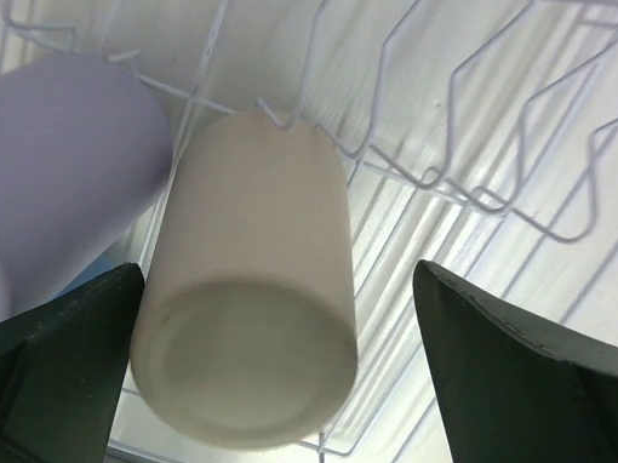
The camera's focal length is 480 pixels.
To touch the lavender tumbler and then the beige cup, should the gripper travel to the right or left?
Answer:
right
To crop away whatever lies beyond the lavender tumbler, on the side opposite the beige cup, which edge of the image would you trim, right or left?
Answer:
left
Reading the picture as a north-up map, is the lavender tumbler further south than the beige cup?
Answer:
no
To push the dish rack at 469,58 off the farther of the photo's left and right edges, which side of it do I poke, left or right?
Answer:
right
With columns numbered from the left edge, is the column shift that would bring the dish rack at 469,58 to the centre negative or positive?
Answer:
negative
